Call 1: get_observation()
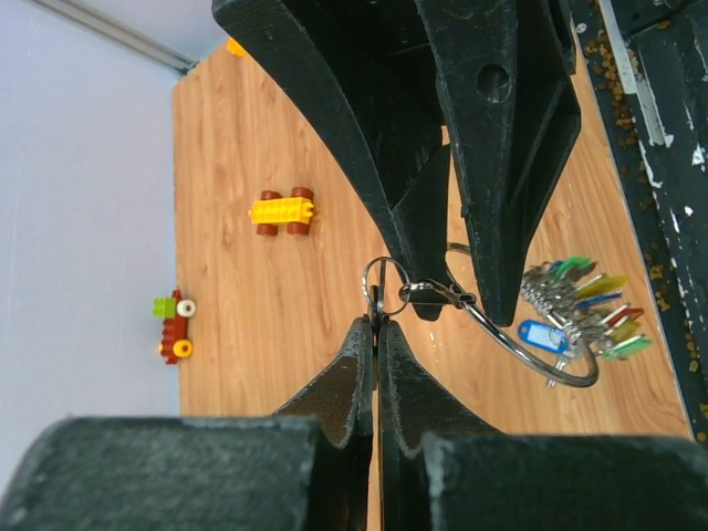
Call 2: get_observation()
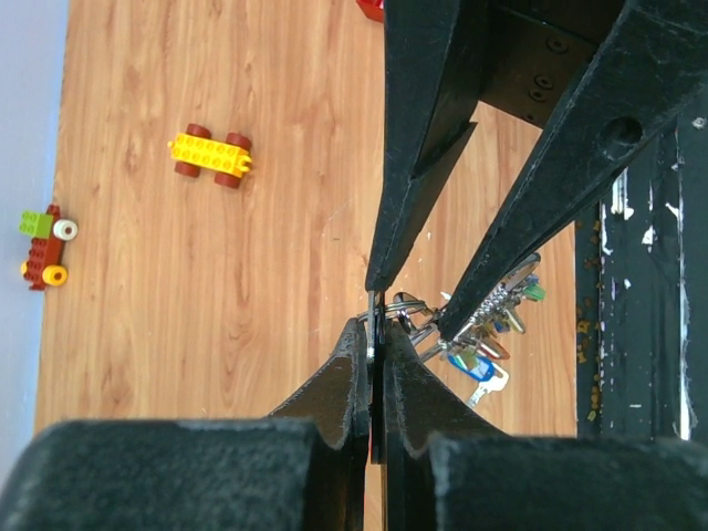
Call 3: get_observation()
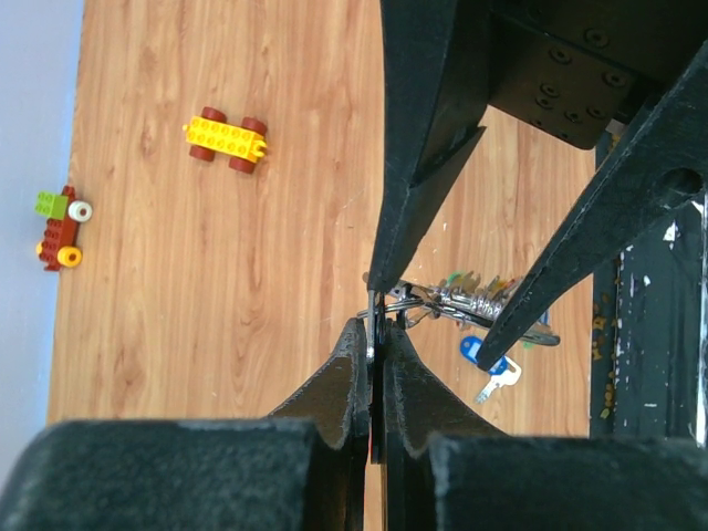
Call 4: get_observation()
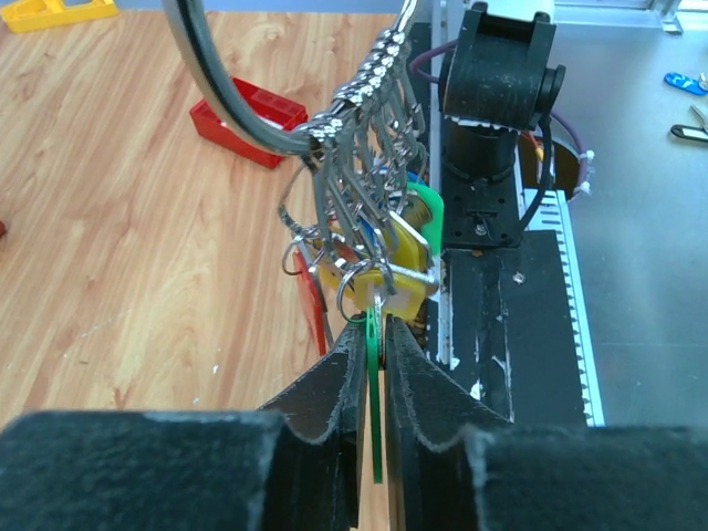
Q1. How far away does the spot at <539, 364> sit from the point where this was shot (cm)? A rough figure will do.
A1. Roughly 36 centimetres from the viewpoint.

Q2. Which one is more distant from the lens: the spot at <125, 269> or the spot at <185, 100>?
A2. The spot at <185, 100> sits farther back.

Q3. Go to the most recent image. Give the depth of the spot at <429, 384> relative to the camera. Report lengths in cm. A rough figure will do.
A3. Approximately 9 centimetres.

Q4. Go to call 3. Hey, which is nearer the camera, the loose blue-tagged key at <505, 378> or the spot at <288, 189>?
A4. The loose blue-tagged key at <505, 378> is closer.

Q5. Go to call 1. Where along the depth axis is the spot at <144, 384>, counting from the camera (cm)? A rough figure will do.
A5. I'd estimate 77 centimetres.

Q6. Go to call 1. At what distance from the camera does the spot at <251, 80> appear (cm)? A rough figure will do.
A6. The spot at <251, 80> sits about 78 centimetres away.

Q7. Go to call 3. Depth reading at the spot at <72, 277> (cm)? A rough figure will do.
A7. 70 centimetres, roughly.

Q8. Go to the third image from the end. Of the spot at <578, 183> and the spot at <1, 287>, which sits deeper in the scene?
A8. the spot at <1, 287>

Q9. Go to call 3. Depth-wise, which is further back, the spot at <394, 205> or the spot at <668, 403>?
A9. Looks like the spot at <668, 403>.

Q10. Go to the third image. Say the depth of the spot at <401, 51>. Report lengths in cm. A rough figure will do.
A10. Roughly 11 centimetres.

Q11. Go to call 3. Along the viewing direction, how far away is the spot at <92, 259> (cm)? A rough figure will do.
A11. It's 68 centimetres away.

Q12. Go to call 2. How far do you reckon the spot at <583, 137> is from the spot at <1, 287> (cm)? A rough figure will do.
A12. That's roughly 77 centimetres.

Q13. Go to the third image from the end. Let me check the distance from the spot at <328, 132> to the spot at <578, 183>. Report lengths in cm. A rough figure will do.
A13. About 46 centimetres.

